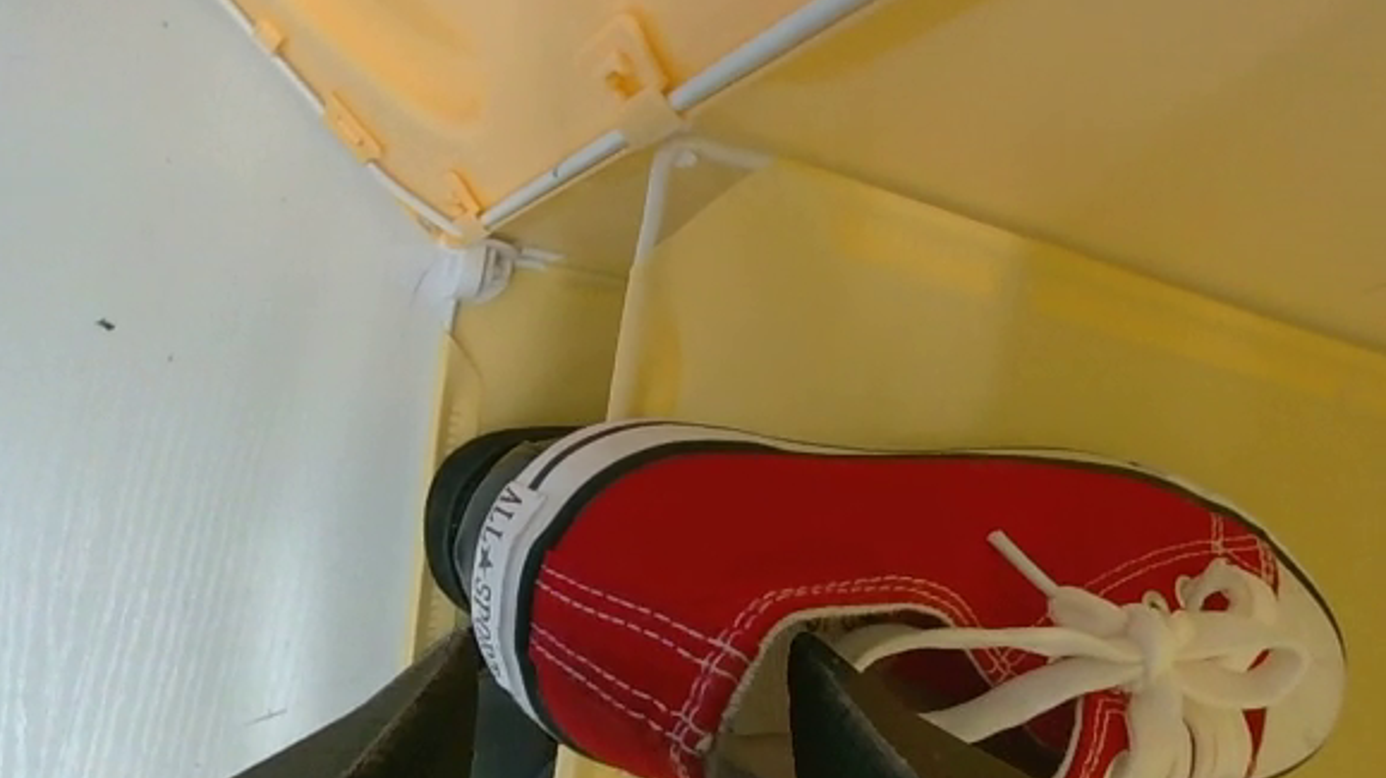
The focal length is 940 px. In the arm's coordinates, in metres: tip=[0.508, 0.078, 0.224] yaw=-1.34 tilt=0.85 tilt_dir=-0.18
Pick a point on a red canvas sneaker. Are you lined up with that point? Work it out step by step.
Red canvas sneaker: at (1092, 621)
Where the gripper would land if lowered vertically: (627, 644)
Gap right in the picture: about 0.088 m
Gap up in the picture: about -0.002 m
Picture right, in the arm's axes = (cos(yaw), sin(yaw)) = (cos(-1.34), sin(-1.34)) = (0.229, -0.973)
Picture up, in the arm's axes = (-sin(yaw), cos(yaw)) = (0.973, 0.229)
Move = gap right * picture right + gap up * picture up = 0.088 * (0.229, -0.973) + (-0.002) * (0.973, 0.229) = (0.018, -0.086) m
New position = tip + move = (0.508, 0.078) + (0.018, -0.086) = (0.526, -0.008) m
Length of the move = sqrt(0.018^2 + (-0.086)^2) = 0.088 m
Lined up (within 0.02 m)? 0.088 >= 0.02, so no
